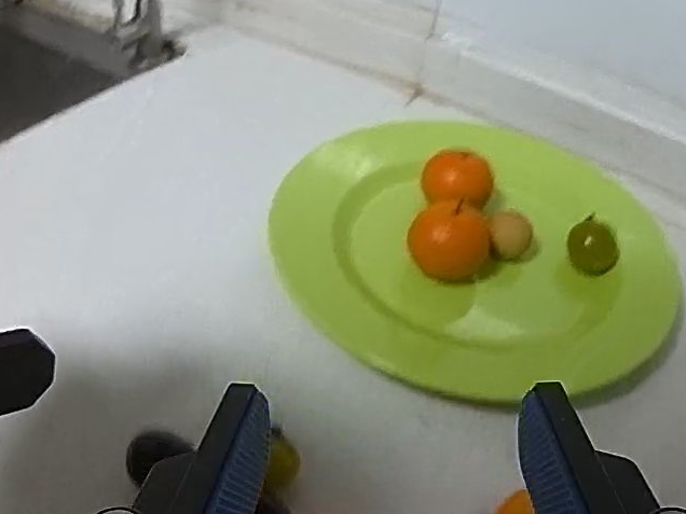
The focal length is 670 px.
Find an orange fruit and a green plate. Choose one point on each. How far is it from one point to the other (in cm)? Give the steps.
Orange fruit: pixel (447, 235), depth ≈ 32.1 cm
Green plate: pixel (536, 318), depth ≈ 32.1 cm
Offset in the image plane ≈ 6.1 cm
Depth offset = 32.1 − 32.1 = 0.0 cm
Straight-line distance = √(offset in the image plane² + depth offset²) = √(6.1² + 0.0²) = 6.1 cm
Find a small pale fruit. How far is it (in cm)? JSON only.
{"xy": [512, 235], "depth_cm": 34.3}
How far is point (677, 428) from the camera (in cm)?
28.2
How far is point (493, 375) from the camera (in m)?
0.28
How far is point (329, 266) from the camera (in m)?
0.32
